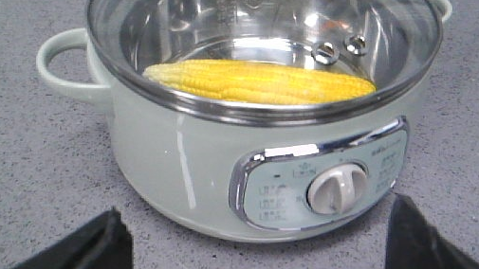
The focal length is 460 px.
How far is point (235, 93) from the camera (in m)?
0.337
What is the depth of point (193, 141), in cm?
26.4
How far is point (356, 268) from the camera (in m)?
0.335
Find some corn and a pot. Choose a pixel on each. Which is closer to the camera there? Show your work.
Corn: at (237, 80), depth ≈ 33.8 cm
Pot: at (235, 170), depth ≈ 26.8 cm
Comparison: 26.8 < 33.8
Closer: pot
